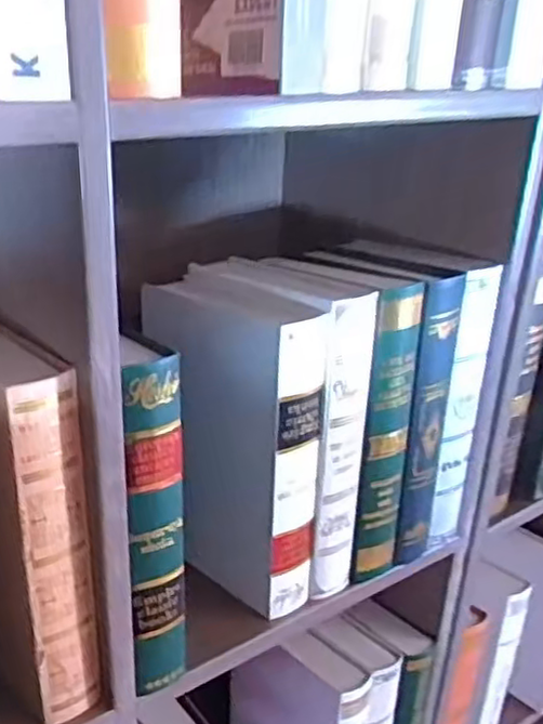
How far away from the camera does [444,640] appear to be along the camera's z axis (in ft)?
2.569

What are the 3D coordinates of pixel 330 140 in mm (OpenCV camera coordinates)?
(53, -215, 772)

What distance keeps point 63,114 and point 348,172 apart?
446 mm

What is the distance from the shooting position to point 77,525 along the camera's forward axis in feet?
1.459

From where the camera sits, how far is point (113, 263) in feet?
1.304

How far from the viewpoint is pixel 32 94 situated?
34.7 centimetres

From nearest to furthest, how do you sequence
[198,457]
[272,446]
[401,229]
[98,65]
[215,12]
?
[98,65], [215,12], [272,446], [198,457], [401,229]

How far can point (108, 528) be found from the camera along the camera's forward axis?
445 mm

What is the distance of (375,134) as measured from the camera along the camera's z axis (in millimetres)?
733

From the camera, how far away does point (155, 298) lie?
616 millimetres

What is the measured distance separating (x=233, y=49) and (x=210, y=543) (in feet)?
1.278

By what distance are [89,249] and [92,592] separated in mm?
237

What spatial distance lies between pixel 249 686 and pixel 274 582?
295 mm

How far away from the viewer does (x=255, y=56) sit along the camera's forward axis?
1.484 ft

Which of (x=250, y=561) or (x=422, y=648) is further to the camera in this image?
(x=422, y=648)

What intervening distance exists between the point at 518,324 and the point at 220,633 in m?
0.381

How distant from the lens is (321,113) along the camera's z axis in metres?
0.580

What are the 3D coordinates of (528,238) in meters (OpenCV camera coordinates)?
(0.210, -0.097, 0.662)

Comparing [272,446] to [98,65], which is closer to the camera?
[98,65]

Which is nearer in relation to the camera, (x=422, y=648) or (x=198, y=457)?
(x=198, y=457)

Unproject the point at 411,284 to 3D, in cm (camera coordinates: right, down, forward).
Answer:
(10.6, -5.7, 60.4)

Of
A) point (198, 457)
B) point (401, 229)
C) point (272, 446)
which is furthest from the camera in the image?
point (401, 229)

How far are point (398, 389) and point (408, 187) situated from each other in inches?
8.17
